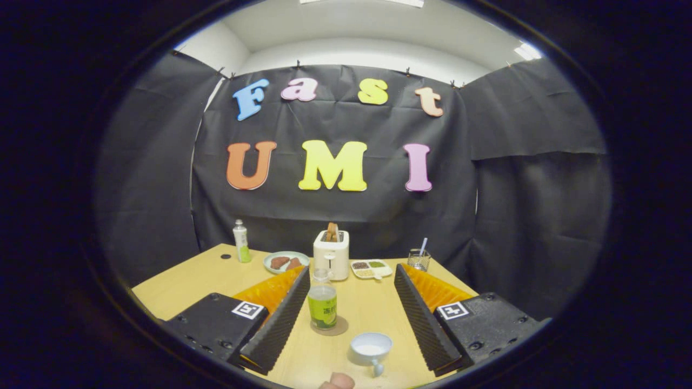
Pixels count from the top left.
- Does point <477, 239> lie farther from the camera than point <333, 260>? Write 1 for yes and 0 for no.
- 1
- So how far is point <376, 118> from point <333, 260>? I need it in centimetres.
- 87.1 cm
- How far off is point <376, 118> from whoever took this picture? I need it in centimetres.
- 90.1 cm
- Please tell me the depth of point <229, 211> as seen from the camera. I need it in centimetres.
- 79.2 cm
